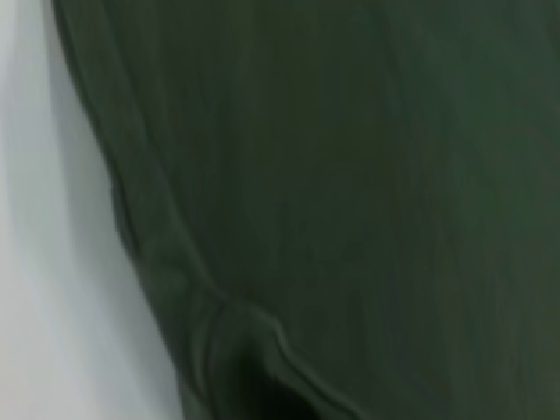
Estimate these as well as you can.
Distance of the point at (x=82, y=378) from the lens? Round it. Around 19cm
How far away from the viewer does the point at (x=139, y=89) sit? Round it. Around 22cm
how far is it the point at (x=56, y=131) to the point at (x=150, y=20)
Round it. Around 5cm
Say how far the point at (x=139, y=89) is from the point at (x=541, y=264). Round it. Around 15cm
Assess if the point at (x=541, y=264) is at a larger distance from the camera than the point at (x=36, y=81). Yes
